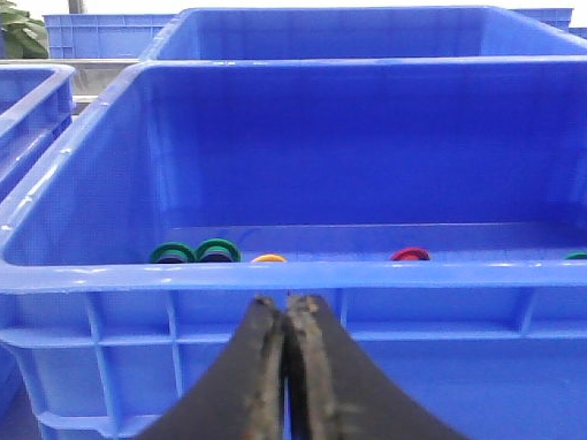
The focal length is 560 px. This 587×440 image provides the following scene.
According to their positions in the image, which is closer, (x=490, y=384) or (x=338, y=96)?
(x=490, y=384)

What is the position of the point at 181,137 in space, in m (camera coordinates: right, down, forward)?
(-0.100, -0.074, 0.501)

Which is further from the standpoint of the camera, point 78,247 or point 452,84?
point 452,84

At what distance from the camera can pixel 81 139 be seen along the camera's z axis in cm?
32.1

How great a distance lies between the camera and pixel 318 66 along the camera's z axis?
1.560 ft

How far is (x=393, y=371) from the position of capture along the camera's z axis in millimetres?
232

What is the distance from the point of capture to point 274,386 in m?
0.086

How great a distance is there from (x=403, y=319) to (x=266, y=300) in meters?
0.117

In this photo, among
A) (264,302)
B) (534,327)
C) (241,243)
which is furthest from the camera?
(241,243)

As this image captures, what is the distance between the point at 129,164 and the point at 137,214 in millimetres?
42

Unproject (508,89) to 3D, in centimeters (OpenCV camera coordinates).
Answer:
(18.5, -11.3, 49.1)

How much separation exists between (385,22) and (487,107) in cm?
33.4

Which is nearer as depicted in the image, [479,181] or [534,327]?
[534,327]

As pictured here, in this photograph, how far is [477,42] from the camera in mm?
791

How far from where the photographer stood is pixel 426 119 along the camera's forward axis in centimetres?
50.1

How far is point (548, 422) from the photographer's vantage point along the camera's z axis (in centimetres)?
25.0

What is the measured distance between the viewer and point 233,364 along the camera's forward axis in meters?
0.090

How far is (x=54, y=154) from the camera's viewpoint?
0.298 meters

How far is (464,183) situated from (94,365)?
401mm

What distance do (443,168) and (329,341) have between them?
45.2 cm

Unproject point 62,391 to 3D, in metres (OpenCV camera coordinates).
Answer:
(-0.096, 0.071, 0.236)

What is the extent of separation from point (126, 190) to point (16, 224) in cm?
16.7

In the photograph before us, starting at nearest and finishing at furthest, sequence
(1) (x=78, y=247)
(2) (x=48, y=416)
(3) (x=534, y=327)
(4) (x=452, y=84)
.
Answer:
(3) (x=534, y=327), (2) (x=48, y=416), (1) (x=78, y=247), (4) (x=452, y=84)
